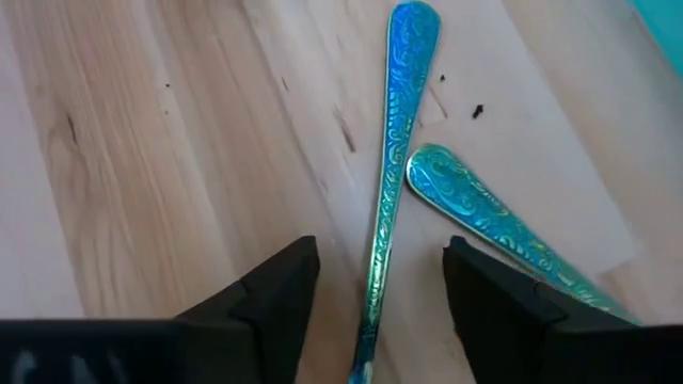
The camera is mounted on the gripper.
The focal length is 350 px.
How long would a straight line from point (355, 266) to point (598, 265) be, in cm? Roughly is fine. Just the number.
8

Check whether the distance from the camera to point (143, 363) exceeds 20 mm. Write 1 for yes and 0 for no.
1

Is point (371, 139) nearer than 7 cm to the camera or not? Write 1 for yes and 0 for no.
0

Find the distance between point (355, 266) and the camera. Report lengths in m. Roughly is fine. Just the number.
0.11

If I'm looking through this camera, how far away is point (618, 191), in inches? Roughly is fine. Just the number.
5

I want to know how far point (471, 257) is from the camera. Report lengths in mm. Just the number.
89

